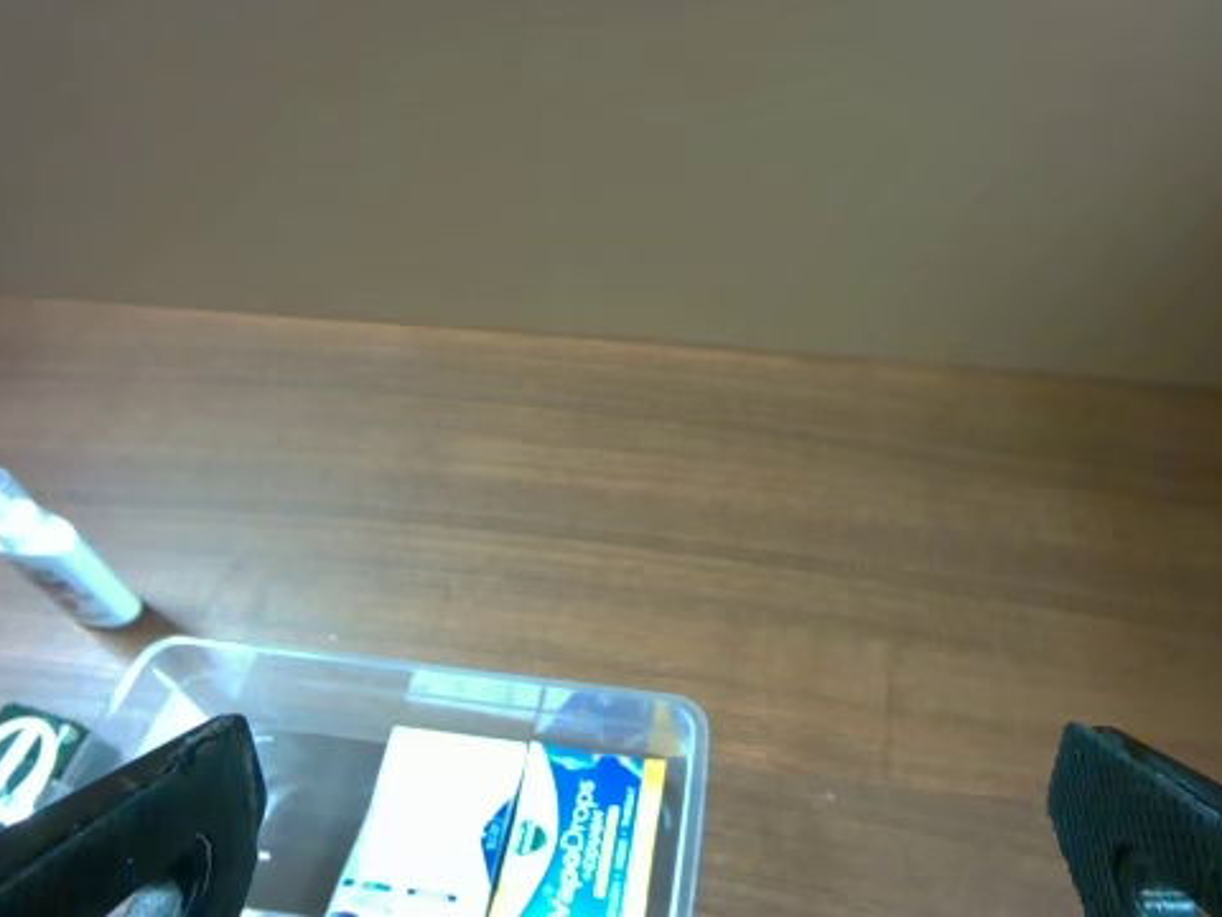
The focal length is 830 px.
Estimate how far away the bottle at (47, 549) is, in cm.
54.0
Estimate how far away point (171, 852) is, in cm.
7.7
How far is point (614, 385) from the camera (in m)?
0.737
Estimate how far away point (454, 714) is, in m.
0.480
